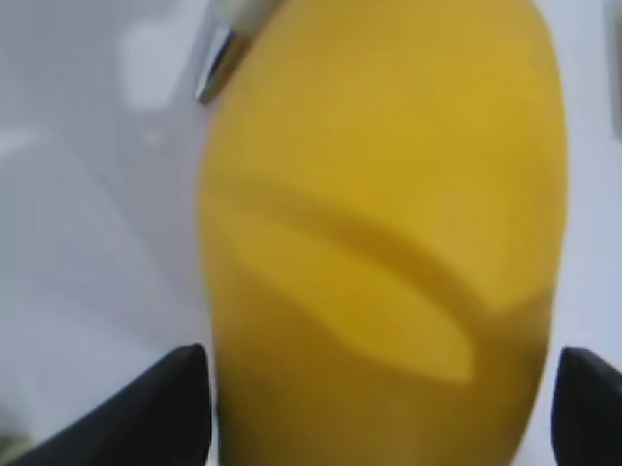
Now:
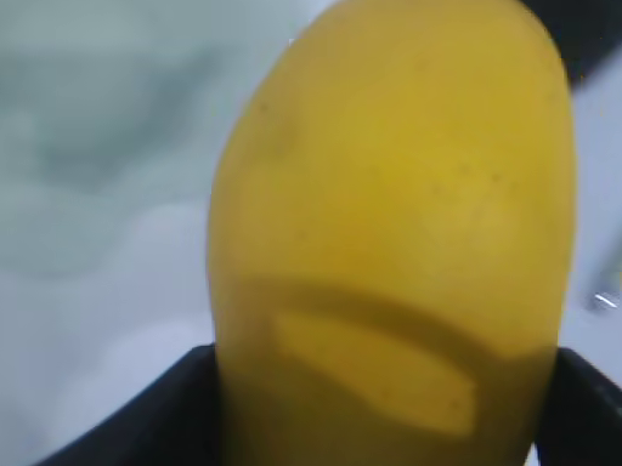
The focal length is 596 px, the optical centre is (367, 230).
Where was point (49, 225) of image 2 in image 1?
out of view
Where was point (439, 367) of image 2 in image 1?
moved
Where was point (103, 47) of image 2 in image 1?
out of view
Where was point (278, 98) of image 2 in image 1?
moved
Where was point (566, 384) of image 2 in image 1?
on the gripper
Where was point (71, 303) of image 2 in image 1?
out of view
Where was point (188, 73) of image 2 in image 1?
out of view
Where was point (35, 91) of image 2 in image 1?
out of view
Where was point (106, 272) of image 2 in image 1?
out of view
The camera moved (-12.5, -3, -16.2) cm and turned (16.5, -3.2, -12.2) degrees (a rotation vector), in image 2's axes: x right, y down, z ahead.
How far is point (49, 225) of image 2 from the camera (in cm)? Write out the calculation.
In image 1: out of view, so can't triangulate
Estimated depth ≈ 28.0 cm
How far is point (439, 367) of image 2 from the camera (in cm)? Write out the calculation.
In image 1: it moved, so can't triangulate
Estimated depth ≈ 8.5 cm
